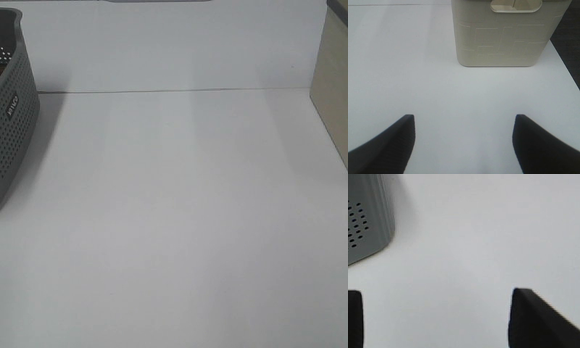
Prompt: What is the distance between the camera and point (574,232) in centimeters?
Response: 47.1

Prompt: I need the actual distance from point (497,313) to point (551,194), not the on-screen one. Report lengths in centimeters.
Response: 20.5

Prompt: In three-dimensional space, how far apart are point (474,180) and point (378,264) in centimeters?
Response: 19.8

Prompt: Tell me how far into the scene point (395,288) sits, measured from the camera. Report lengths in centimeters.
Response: 42.5

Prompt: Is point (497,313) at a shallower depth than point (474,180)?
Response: yes

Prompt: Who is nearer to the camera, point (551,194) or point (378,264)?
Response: point (378,264)

